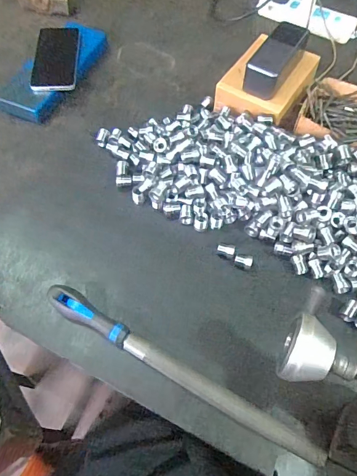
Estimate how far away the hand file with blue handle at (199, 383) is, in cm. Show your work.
Edges: (48, 290), (322, 466)
Real span ≈ 37.2 cm
Apparent span = √((322 - 48)² + (466 - 290)²) = 326 px
Focal length ≈ 360 px
Depth = focal length × real span / apparent span = 360 × 37.2 / 326 = 41.1 cm
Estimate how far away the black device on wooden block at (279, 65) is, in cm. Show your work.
Edges: (297, 26), (250, 94)
Real span ≈ 13.5 cm
Apparent span = √((297 - 250)² + (94 - 26)²) = 83 px
Depth = focal length × real span / apparent span = 360 × 13.5 / 83 = 58.6 cm
